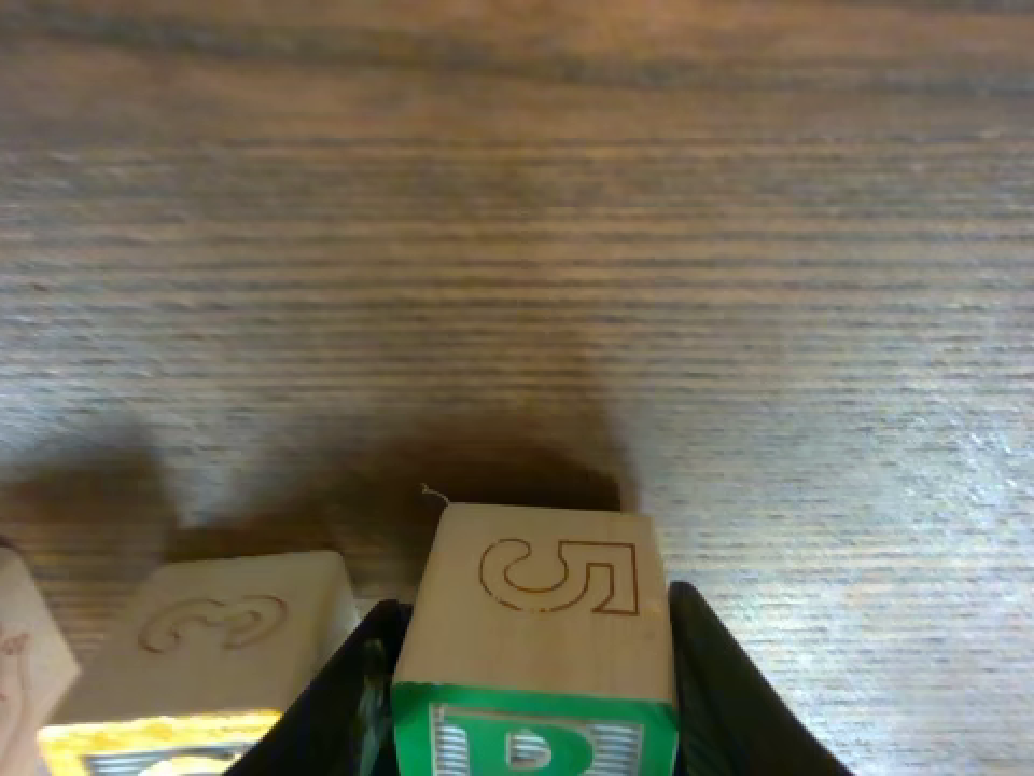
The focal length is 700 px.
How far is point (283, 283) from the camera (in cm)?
9.0
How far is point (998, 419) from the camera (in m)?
0.098
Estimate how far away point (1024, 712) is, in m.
0.119
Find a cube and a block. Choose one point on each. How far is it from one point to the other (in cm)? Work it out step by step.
Cube: at (231, 626), depth ≈ 8.9 cm
Block: at (533, 680), depth ≈ 7.3 cm
Offset across the image ≈ 3.8 cm
Depth offset = 8.9 - 7.3 = 1.6 cm
Total distance = √(offset across the image² + depth offset²) = √(3.8² + 1.6²) = 4.1 cm
